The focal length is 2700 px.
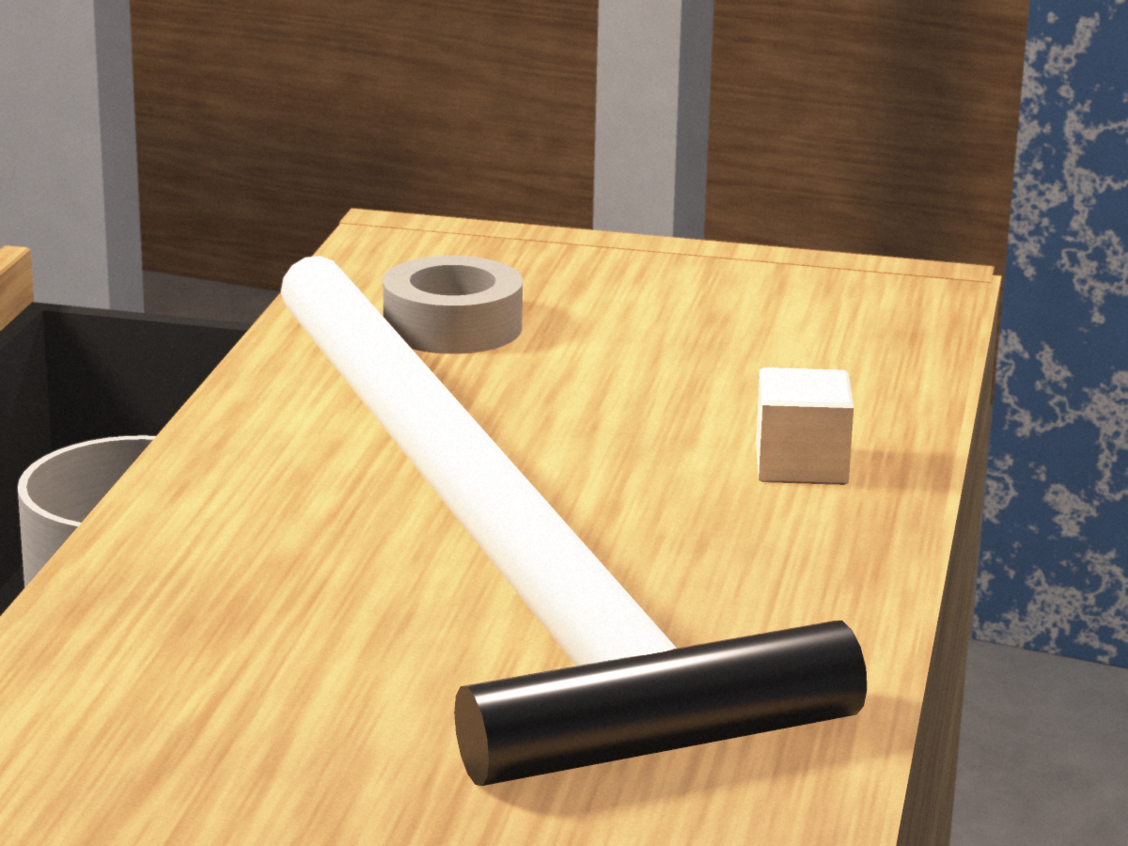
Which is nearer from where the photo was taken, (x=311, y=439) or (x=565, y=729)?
(x=565, y=729)

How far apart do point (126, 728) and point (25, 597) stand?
0.282ft

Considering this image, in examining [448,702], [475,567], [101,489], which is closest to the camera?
[448,702]

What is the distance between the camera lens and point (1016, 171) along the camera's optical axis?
321.1cm

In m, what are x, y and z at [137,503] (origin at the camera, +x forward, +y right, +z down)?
(0.866, -0.137, 0.026)

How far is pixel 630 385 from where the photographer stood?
3.154ft

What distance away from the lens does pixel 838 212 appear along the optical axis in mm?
4139

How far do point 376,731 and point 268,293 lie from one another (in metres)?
3.843

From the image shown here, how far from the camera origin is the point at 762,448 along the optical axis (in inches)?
34.76

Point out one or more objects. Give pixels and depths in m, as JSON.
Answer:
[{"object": "block", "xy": [804, 426], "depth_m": 0.879}, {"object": "hammer", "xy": [566, 589], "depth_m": 0.767}]

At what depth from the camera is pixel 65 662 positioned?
77.0 cm

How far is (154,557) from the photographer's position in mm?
831

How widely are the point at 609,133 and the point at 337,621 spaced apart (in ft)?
7.181

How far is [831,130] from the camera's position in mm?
4093

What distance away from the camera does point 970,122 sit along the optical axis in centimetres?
401.0

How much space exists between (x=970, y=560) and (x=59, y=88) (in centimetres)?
192.7

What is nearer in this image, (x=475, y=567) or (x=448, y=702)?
(x=448, y=702)

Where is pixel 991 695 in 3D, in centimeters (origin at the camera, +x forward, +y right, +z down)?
(334.1, 52.9, 33.7)
